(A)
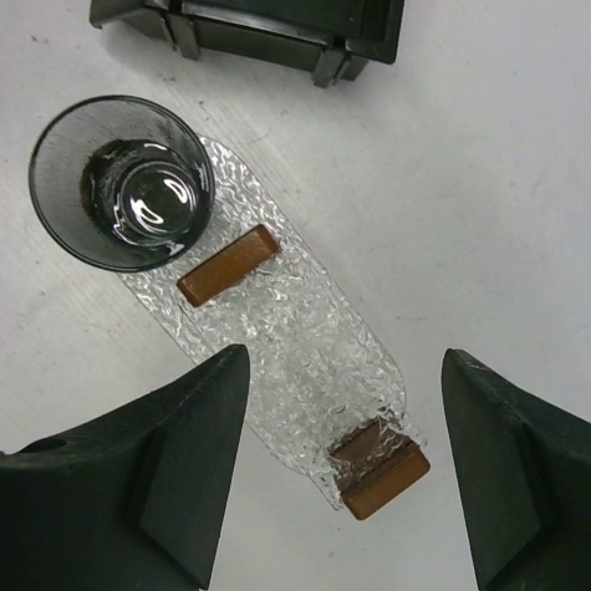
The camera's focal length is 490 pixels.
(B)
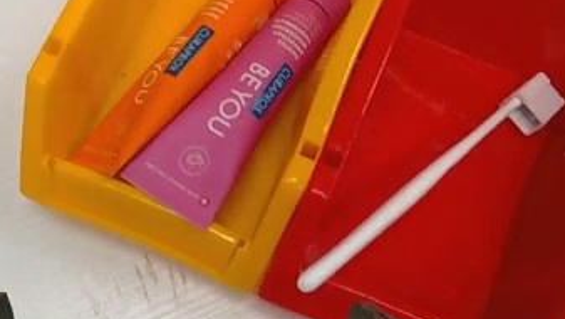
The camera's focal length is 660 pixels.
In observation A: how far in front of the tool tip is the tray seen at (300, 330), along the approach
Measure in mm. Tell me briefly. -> Close to 137 mm.
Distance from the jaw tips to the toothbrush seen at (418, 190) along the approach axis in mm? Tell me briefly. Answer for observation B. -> 128 mm in the pointing direction.
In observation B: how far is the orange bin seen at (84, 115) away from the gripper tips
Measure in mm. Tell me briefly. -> Approximately 195 mm.
